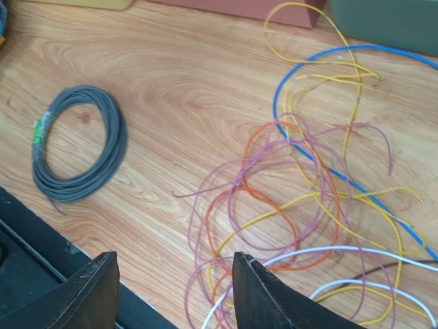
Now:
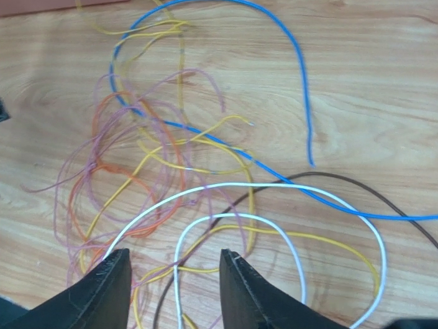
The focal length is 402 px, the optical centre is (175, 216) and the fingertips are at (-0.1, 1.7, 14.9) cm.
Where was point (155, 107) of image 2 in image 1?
[318, 148]
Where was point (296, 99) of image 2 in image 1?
out of view
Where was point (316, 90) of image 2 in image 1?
out of view
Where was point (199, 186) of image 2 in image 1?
[353, 245]
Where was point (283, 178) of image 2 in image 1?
out of view
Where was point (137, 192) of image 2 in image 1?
[279, 225]
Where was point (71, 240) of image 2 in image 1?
[200, 249]
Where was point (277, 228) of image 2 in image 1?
[429, 314]
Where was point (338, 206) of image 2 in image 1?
out of view
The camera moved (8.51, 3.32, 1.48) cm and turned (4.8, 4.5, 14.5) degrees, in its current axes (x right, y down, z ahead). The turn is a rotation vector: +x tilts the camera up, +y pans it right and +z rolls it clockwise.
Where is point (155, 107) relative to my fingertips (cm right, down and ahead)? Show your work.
In image 1: (318, 148)
Lens distortion: small
Corrected for the turn = (318, 148) rotated by (-4.8, -4.5, -14.5) degrees = (266, 155)
Parallax in x = 266 − 155 = 111 px
Pixels from centre = 266 − 175 = 91 px
Depth = (focal length × move right − pixels from centre × move ahead) / parallax = (402 × 8.51 − 91 × 1.48) / 111 = (3421.02 − 134.68) / 111 = 3286.34 / 111 = 29.6 cm
Right of the camera = (x − centre x) × depth / focal length = (155 − 175) × 29.6 / 402 = -1.5 cm
Down from the camera = (y − centre y) × depth / focal length = (107 − 216) × 29.6 / 402 = -8.0 cm
Offset = (right, down, depth) − fingertips = (-1.5, -8.0, 29.6) − (-0.1, 1.7, 14.9) = (-1.4, -9.7, 14.7) cm
Would closing now pinch that exact spot? no
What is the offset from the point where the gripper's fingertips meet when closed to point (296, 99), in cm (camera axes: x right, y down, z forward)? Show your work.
In image 1: out of view, so can't triangulate
Depth ≈ 25.7 cm
Right of the camera = (x − centre x) × depth / focal length = (296 − 175) × 25.7 / 402 = 7.7 cm
Down from the camera = (y − centre y) × depth / focal length = (99 − 216) × 25.7 / 402 = -7.5 cm
Offset = (right, down, depth) − fingertips = (7.7, -7.5, 25.7) − (-0.1, 1.7, 14.9) = (7.8, -9.2, 10.8) cm
Would closing now pinch that exact spot? no
